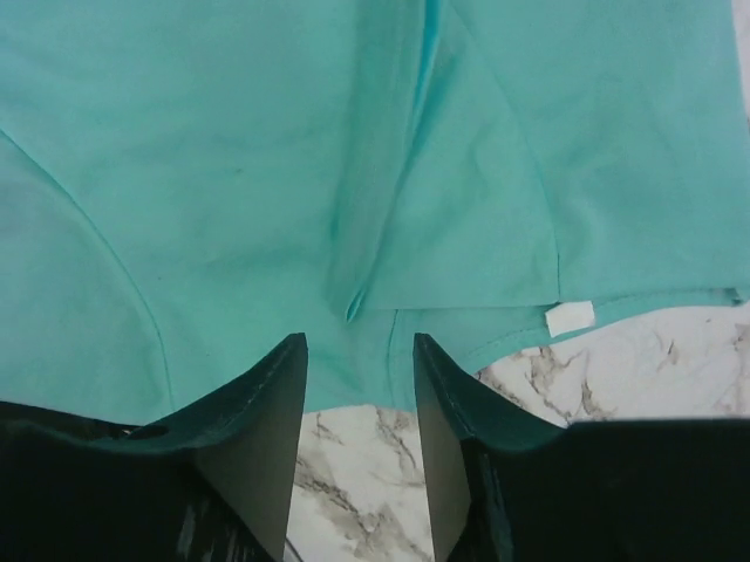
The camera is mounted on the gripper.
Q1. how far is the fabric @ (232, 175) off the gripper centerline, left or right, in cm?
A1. Left 6.5 cm

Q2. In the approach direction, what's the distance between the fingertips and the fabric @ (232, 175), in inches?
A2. Approx. 4.2 in

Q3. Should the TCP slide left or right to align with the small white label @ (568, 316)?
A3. Right

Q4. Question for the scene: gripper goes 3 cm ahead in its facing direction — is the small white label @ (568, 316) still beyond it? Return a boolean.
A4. True

